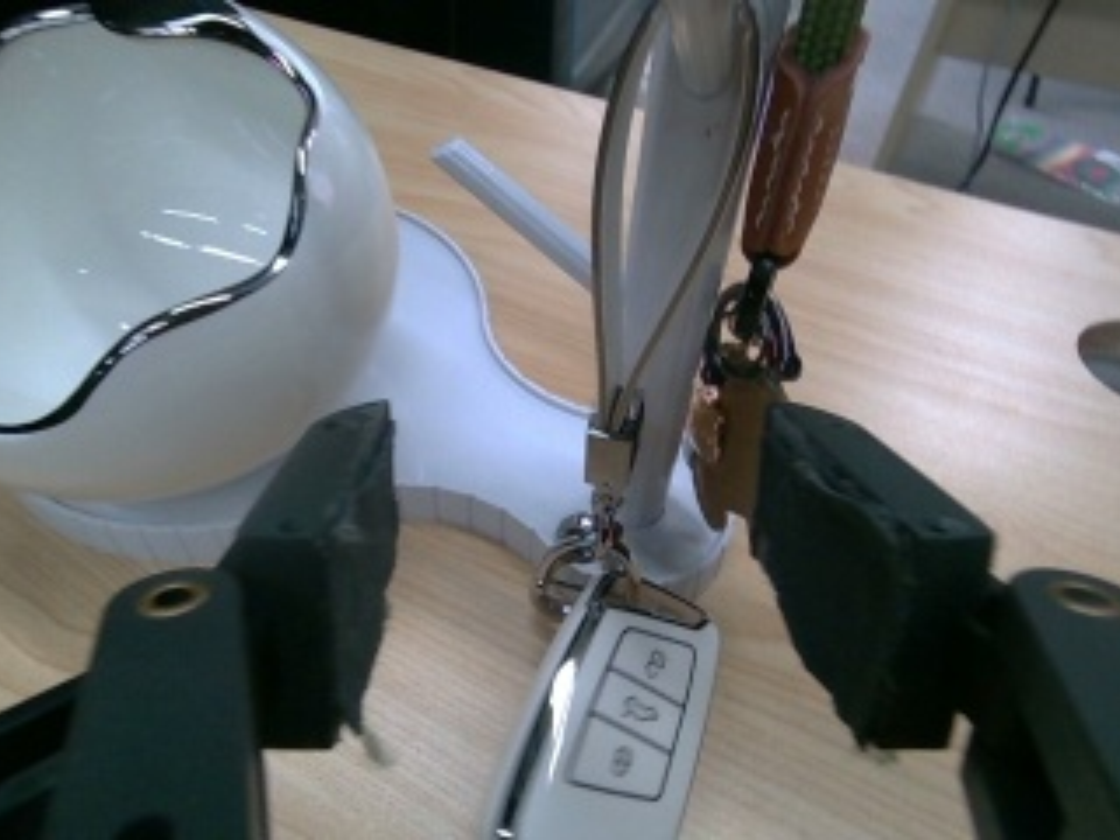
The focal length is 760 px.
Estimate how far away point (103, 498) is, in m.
0.18
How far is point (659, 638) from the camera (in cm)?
16.6
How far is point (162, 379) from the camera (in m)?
0.15
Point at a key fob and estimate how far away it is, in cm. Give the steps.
Location: (607, 740)
Edge pixels: (530, 699), (696, 741)
Span in pixels = √((696 − 530)² + (741 − 699)²) = 171 px
Actual span ≈ 3.7 cm
Depth = focal length × actual span / span in pixels = 760 × 3.7 / 171 = 16.4 cm
